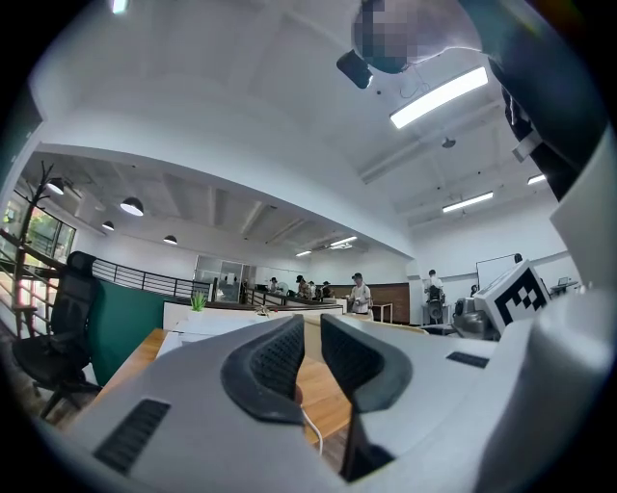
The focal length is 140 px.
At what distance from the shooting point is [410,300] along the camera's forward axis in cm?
387.6

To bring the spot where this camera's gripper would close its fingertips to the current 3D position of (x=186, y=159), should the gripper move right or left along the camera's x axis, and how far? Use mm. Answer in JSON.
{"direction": "left", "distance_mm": 1207}

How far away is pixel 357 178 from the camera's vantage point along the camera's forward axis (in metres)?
2.74

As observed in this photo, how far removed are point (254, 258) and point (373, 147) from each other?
217.41 inches

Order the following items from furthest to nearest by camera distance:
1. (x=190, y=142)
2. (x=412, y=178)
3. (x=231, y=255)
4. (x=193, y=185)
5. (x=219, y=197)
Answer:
(x=231, y=255) → (x=219, y=197) → (x=193, y=185) → (x=412, y=178) → (x=190, y=142)

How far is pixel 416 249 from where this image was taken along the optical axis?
4.00m

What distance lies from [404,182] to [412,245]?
6.679ft

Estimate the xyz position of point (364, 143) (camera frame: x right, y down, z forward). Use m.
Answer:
(1.010, -1.844, 2.215)

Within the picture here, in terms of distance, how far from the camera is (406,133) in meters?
1.83

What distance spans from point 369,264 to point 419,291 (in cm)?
201.5

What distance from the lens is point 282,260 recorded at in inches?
220.05

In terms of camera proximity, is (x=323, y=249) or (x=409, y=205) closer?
(x=409, y=205)

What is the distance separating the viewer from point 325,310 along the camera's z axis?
5.139 feet

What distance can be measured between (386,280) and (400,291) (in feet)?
2.04

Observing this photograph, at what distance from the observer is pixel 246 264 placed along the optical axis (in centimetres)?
567.8

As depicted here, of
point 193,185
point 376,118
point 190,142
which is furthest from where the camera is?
point 193,185

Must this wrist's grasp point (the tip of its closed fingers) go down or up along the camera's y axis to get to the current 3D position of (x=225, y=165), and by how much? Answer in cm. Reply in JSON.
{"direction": "up", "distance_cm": 90.1}

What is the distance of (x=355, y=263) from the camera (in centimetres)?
560.8

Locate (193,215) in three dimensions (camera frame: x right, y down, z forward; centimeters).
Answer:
(-442.9, -117.8, 466.6)

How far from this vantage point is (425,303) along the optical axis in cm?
339.9

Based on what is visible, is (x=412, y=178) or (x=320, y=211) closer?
(x=320, y=211)

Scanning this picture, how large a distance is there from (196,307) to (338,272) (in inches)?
224.56

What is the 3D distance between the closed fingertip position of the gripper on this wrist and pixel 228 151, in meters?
1.88

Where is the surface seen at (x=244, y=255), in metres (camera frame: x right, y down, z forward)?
(-2.652, 0.407, 5.691)

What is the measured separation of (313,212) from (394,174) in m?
2.31

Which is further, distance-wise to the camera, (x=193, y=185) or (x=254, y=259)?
(x=254, y=259)

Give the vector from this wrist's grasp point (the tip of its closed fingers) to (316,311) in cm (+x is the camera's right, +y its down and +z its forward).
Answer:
(7.7, 66.4, 139.2)
